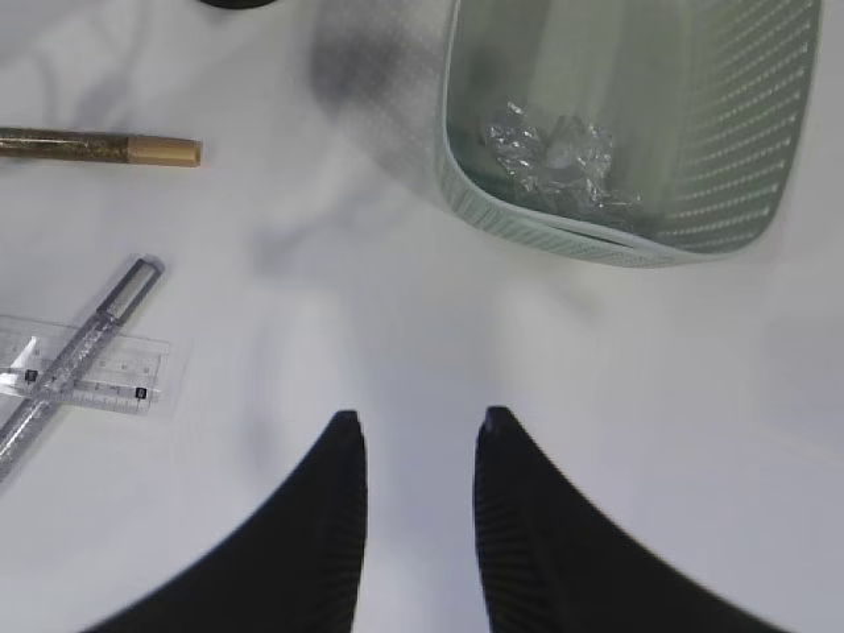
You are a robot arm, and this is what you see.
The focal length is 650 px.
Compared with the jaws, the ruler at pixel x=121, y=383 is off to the left.
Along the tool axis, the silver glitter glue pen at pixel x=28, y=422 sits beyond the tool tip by 15 centimeters.
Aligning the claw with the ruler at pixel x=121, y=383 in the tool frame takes 14 centimeters to the left and 10 centimeters down.
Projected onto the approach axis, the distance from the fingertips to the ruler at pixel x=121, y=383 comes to 17 centimeters.
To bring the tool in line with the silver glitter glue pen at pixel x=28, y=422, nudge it left.
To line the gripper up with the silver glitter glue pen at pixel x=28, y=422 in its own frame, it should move 18 centimeters to the left and 11 centimeters down.
